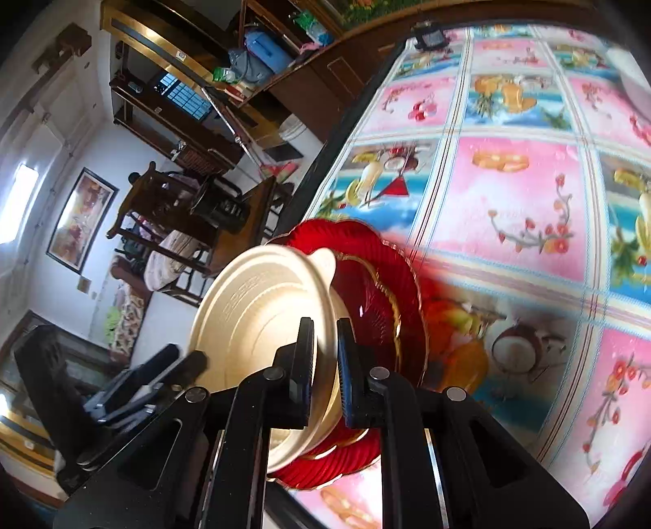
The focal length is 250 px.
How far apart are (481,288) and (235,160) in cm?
358.4

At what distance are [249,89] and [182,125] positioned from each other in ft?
6.75

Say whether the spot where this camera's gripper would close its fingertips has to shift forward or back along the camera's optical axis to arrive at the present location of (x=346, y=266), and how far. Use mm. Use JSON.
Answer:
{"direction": "forward", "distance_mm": 51}

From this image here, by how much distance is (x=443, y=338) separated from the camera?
0.14 m

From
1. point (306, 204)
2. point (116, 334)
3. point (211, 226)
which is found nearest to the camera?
point (306, 204)

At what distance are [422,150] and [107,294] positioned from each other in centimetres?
471.6

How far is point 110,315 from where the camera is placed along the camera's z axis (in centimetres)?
309.0

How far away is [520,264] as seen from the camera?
0.407 ft

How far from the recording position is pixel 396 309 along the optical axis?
14.0cm

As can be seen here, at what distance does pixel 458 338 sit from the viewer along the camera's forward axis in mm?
134

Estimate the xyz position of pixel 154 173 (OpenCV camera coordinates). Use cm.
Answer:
(-81.3, -44.8, 94.8)

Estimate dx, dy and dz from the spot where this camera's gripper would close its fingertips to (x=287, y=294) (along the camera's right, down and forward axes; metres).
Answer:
(-0.026, -0.016, 0.044)

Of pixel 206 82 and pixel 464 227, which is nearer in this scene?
pixel 464 227

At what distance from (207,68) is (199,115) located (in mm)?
2548

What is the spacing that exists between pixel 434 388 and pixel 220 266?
1.00 m

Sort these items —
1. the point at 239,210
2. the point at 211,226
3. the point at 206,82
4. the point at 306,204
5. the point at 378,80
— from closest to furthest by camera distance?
1. the point at 306,204
2. the point at 378,80
3. the point at 239,210
4. the point at 211,226
5. the point at 206,82

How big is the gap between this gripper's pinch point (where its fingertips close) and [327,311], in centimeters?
2.4

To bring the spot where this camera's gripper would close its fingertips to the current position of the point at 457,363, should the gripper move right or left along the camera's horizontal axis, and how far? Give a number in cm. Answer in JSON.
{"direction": "right", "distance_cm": 8.1}

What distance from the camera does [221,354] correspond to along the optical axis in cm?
17.9

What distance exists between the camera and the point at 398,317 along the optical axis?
0.14 metres

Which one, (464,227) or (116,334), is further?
(116,334)

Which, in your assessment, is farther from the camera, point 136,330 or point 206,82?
point 136,330

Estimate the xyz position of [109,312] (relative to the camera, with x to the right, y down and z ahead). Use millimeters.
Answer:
(-3638, 789, 3076)

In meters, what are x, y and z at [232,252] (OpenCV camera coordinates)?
(-0.367, -0.057, 0.971)

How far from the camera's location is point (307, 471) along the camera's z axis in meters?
0.12

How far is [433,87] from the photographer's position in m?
0.25

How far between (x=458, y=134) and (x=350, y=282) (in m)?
0.18
